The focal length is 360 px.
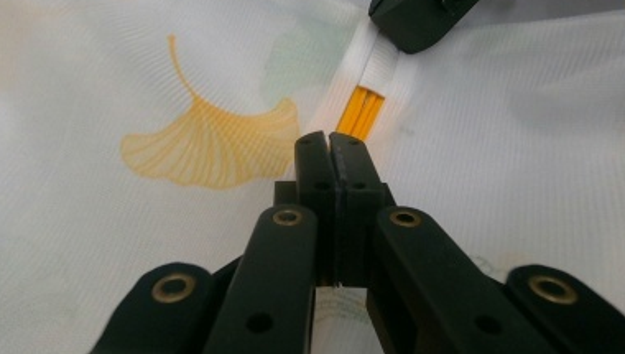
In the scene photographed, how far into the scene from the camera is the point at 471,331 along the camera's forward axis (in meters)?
0.05

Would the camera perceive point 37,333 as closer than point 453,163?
Yes

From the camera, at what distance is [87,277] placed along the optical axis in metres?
0.10

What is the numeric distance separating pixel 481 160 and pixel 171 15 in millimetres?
121

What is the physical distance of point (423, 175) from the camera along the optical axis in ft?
0.39

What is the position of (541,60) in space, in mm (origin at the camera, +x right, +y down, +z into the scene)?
(75, -38, 118)

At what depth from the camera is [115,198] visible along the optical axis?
0.10 metres

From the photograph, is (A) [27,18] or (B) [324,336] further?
(A) [27,18]

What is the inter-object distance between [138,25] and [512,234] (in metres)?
0.14

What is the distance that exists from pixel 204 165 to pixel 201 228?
20mm

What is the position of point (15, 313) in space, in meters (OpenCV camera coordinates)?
(-0.078, 0.036, 0.091)

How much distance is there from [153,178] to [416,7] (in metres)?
0.10

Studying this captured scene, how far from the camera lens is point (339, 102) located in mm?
123

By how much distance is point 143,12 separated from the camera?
129mm

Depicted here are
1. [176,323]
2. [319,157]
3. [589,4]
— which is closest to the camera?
[176,323]

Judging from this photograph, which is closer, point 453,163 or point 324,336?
point 324,336

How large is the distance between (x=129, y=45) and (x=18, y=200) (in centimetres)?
6.1

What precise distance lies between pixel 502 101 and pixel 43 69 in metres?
0.15

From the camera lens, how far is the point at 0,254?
95mm

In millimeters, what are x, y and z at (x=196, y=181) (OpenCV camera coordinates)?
(-36, 1, 108)

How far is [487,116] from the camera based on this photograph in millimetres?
122

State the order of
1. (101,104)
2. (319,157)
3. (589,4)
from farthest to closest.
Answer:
(589,4) > (101,104) > (319,157)

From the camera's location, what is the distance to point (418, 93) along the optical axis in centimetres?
12.9
